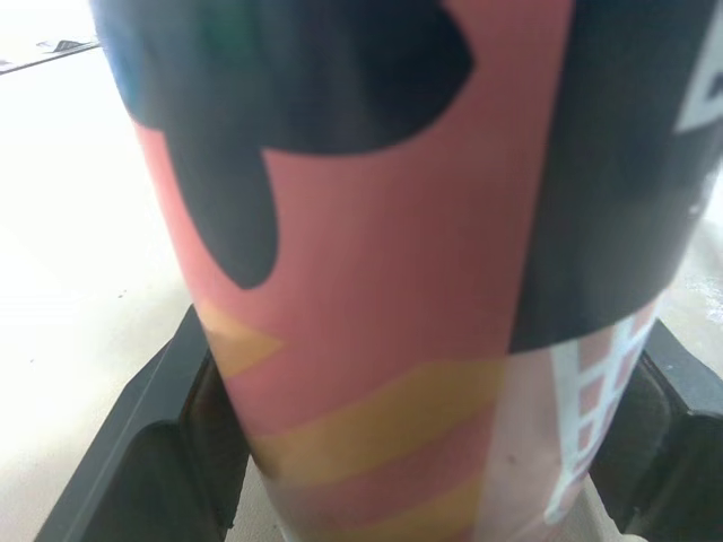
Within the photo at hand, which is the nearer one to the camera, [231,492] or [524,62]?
[524,62]

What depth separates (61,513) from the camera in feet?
0.17

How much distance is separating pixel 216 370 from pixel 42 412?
0.07 m

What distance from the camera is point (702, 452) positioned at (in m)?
0.06

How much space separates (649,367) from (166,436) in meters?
0.07

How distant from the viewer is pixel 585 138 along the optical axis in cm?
4.0

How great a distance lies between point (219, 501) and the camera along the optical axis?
0.07m

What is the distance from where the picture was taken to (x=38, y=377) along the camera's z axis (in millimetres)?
105

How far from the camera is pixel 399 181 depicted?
0.133 feet

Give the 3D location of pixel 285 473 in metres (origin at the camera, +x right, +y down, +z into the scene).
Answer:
(-0.011, 0.028, 0.061)

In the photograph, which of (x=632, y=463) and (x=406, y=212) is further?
(x=632, y=463)

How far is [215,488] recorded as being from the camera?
0.06 metres

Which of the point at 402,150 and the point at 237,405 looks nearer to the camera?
the point at 402,150

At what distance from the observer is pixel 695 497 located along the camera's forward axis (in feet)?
0.18

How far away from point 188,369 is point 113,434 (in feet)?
0.04

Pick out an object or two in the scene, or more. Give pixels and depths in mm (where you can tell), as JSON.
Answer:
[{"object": "table", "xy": [57, 260]}, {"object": "tube", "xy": [373, 283], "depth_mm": 46}]

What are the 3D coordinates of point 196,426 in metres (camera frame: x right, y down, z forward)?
(-0.022, 0.021, 0.059)
